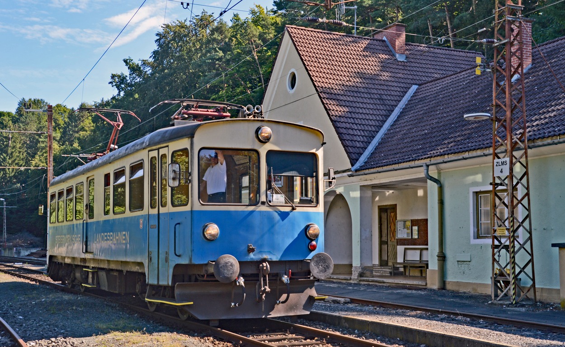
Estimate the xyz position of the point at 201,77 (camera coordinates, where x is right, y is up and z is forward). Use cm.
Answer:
(-606, 719, 5006)

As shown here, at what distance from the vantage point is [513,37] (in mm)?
14219

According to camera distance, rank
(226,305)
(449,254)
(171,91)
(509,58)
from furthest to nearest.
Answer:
(171,91), (449,254), (509,58), (226,305)

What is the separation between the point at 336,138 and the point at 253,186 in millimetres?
11614

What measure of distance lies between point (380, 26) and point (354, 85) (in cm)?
1831

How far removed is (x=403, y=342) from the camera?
9117 millimetres

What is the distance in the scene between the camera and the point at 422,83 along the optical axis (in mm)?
23828

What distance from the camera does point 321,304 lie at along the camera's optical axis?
13172 mm

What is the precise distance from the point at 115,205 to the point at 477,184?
8514mm

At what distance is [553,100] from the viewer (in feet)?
50.5

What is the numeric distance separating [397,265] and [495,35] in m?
9.01

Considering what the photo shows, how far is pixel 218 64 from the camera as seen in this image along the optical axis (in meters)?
48.7

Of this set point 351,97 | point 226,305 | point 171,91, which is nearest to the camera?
point 226,305

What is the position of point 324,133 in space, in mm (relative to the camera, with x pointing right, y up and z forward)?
(1369, 1317, 21828)

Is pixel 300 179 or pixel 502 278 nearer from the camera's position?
pixel 300 179

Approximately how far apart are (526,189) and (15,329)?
999cm

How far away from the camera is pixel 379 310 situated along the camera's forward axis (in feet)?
40.2

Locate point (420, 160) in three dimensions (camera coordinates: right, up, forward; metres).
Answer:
(3.58, 0.34, 17.28)

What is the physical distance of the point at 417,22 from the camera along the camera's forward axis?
40281 mm

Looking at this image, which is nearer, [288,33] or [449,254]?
[449,254]

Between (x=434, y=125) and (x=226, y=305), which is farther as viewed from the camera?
(x=434, y=125)

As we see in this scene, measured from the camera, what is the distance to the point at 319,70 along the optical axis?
23.0 meters

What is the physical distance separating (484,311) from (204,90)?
38.7 m
